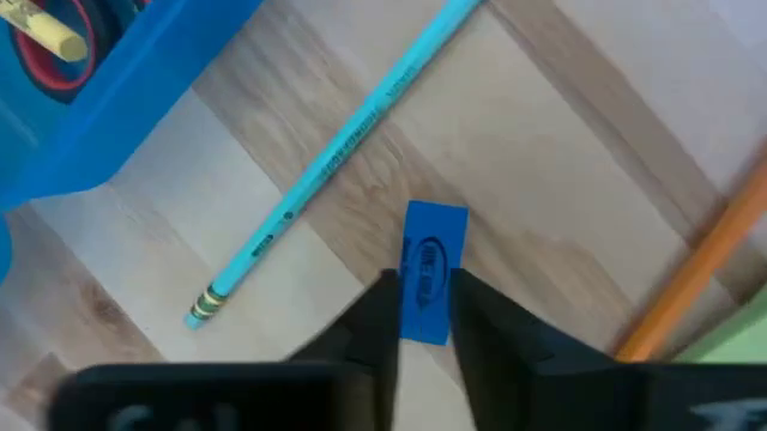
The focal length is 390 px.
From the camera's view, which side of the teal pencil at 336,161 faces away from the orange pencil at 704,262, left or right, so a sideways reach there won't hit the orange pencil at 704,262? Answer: Left.
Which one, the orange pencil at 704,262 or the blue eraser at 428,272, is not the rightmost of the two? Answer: The blue eraser.
